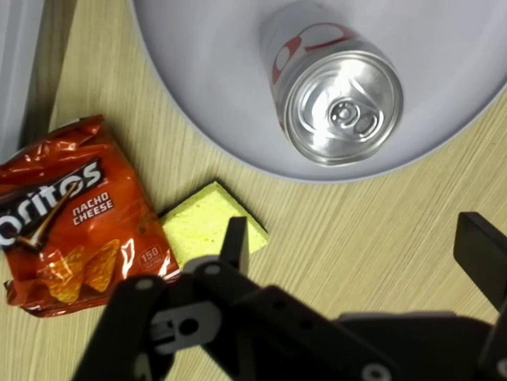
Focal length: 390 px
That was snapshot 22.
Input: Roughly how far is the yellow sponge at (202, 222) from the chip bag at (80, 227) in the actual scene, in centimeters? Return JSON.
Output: {"value_cm": 8.5}
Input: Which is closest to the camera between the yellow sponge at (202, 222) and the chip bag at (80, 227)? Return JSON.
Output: {"value": "chip bag"}
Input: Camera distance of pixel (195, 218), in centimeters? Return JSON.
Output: {"value_cm": 30.0}
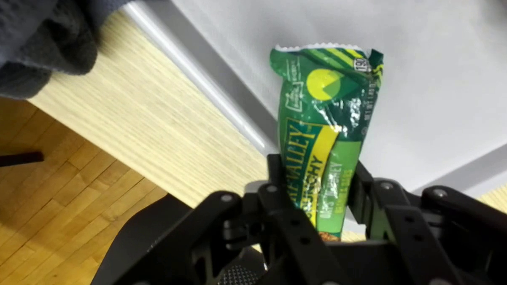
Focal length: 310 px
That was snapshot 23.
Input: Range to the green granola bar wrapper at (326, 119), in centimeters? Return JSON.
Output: {"value_cm": 13.1}
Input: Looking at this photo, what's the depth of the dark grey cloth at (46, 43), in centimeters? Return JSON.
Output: {"value_cm": 14.6}
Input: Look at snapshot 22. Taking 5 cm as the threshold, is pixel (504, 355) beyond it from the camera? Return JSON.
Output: {"value": true}
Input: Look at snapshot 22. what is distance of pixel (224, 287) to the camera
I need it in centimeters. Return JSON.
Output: {"value_cm": 10.5}
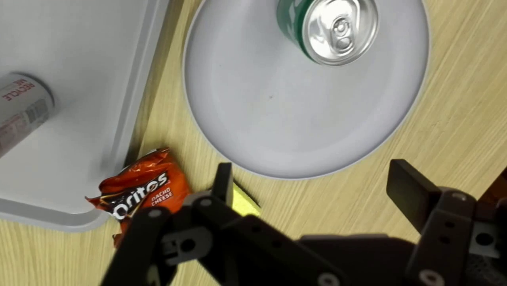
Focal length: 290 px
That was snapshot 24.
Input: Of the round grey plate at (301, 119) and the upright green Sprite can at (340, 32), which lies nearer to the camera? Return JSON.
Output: {"value": "upright green Sprite can"}
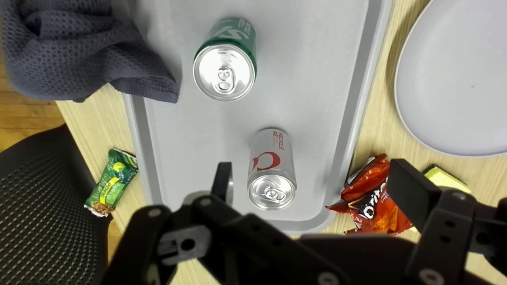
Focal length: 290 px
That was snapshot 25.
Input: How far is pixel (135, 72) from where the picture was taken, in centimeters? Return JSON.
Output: {"value_cm": 32.0}
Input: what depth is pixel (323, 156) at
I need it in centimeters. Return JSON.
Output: {"value_cm": 42.3}
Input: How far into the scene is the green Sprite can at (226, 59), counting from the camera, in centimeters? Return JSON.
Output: {"value_cm": 24.4}
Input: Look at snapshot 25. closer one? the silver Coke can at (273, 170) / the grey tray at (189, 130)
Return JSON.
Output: {"value": "silver Coke can"}
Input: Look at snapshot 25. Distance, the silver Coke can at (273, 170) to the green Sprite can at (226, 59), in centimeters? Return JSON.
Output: {"value_cm": 13.2}
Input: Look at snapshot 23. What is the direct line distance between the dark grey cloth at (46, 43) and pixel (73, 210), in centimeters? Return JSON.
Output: {"value_cm": 132.1}
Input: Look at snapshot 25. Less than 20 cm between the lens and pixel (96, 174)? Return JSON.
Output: {"value": false}
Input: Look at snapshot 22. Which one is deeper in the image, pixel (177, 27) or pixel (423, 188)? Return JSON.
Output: {"value": "pixel (423, 188)"}
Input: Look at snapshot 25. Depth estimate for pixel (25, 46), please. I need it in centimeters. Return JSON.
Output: {"value_cm": 28.3}
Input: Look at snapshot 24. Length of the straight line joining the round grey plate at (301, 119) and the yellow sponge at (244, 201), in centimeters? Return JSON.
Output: {"value_cm": 13.4}
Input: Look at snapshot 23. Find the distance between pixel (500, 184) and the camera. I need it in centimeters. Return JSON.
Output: {"value_cm": 22.1}
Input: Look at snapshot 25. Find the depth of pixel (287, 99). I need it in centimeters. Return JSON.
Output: {"value_cm": 37.6}
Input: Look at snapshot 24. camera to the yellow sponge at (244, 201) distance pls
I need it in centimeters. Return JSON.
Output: {"value_cm": 38.7}
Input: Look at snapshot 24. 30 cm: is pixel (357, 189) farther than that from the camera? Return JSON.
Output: {"value": true}
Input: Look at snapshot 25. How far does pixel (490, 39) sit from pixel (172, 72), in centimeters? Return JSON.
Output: {"value_cm": 37.5}
